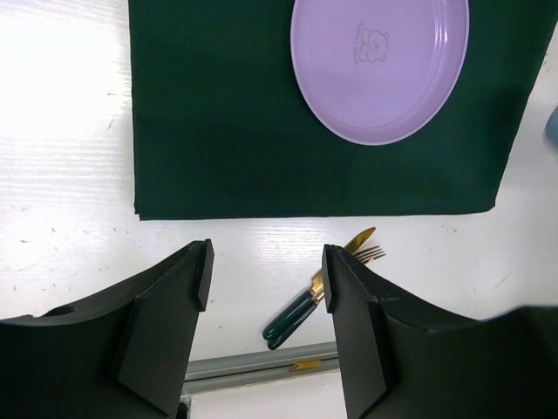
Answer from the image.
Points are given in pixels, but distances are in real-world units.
Let me check the distance from pixel x=387, y=99 to pixel x=43, y=250.
37.7 cm
Let me check the distance from pixel x=515, y=102 to pixel x=330, y=367.
43.1 cm
Let me check the distance from pixel x=486, y=282 to pixel x=122, y=252.
54.2 cm
Which is the more faraway one, pixel x=43, y=250 or pixel x=486, y=282?
Pixel x=486, y=282
Determine whether pixel x=387, y=99 or pixel x=515, y=102 is closer to the camera.
Pixel x=387, y=99
pixel x=330, y=367 or pixel x=302, y=134 nearer to camera
Pixel x=302, y=134
distance camera pixel x=122, y=252
34.0 cm
